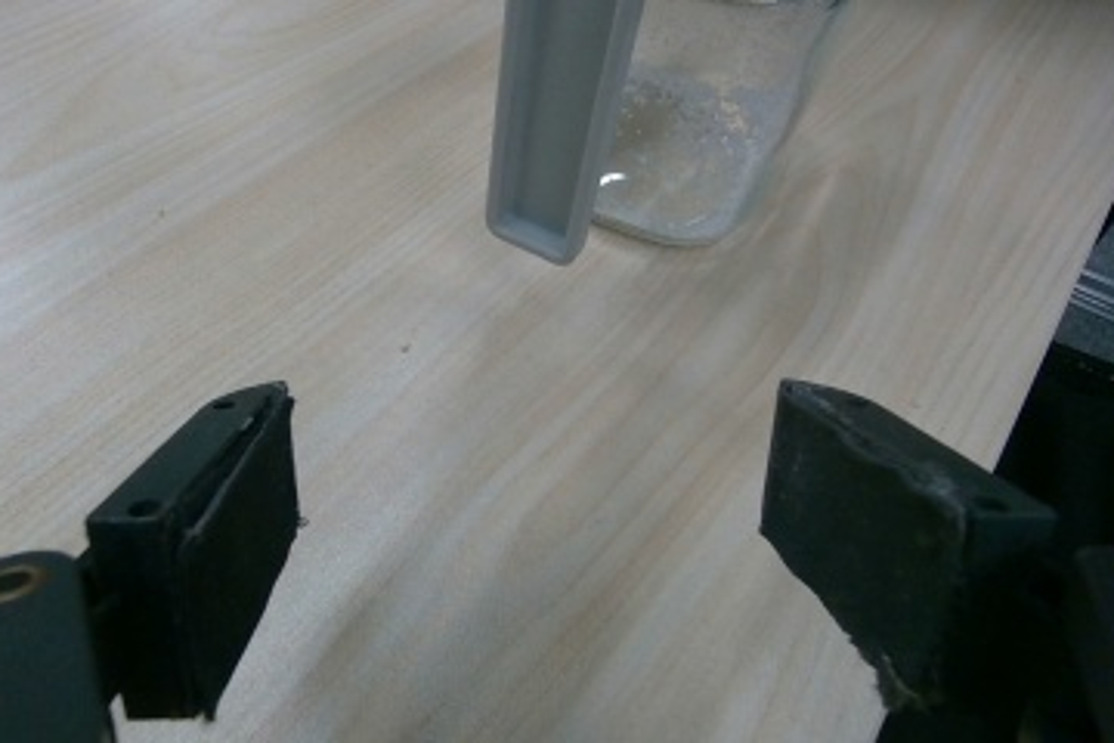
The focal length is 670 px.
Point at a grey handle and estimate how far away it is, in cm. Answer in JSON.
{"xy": [567, 38], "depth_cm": 11.4}
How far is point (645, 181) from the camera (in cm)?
19.1
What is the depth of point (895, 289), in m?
0.17
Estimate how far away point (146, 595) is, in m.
0.06
